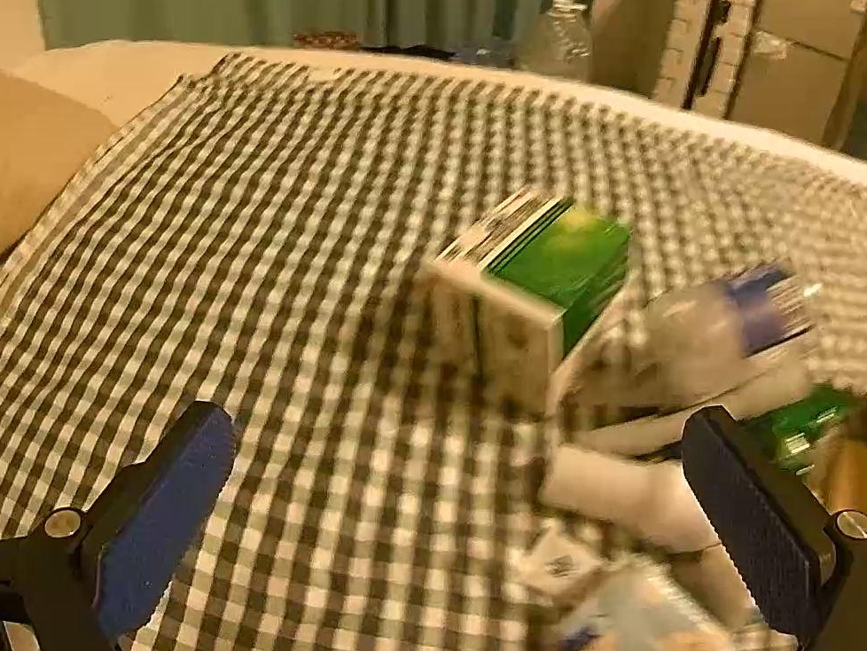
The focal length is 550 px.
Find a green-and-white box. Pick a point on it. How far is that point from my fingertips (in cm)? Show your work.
Where the fingertips would meet: at (454, 395), depth ≈ 13.1 cm
Green-and-white box: at (524, 287), depth ≈ 26.0 cm
Ahead = object depth - fingertip depth = 26.0 - 13.1 = 12.9 cm
Right of the fingertips ≈ 3.3 cm
Down from the fingertips ≈ -1.8 cm
Straight-line distance = √(ahead² + right² + down²) = √(12.9² + 3.3² + (-1.8)²) = 13.4 cm
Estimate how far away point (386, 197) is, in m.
0.43
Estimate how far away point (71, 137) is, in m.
0.39
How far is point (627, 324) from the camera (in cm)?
35.0
